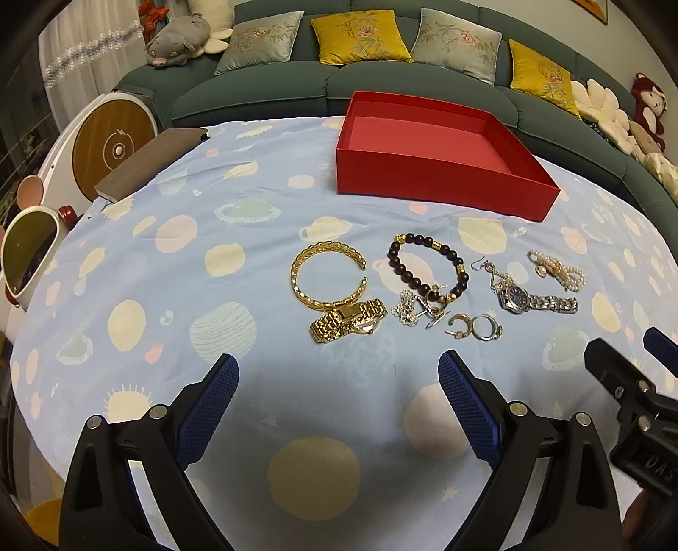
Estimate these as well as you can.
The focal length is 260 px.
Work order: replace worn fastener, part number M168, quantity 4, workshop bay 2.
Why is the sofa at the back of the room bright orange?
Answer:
It isn't orange; it's dark green.
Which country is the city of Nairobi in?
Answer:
Kenya
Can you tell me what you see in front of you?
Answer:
Several pieces of jewellery and a red open-topped box are laid out on a pale blue patterned cloth, with a sofa and cushions behind and black gripper jaws in the foreground.
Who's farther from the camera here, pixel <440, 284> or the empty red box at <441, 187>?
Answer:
That would be the empty red box at <441, 187>.
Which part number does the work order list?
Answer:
M168
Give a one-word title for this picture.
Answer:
Jewellery
